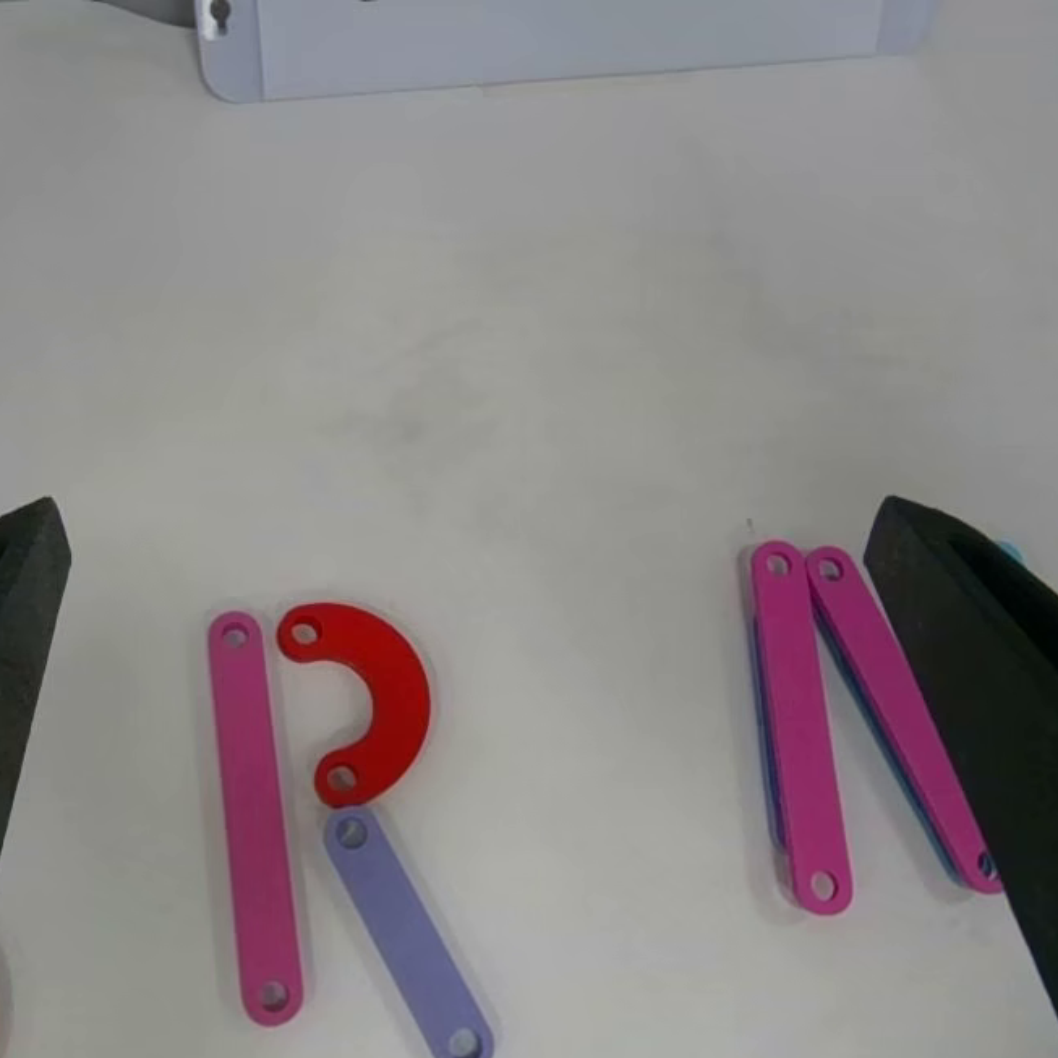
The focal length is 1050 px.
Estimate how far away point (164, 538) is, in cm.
36.6
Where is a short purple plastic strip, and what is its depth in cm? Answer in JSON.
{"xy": [444, 1010], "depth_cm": 31.3}
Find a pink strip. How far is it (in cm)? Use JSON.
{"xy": [250, 775], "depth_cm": 33.1}
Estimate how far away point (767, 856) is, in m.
0.348
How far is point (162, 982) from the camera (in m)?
0.311
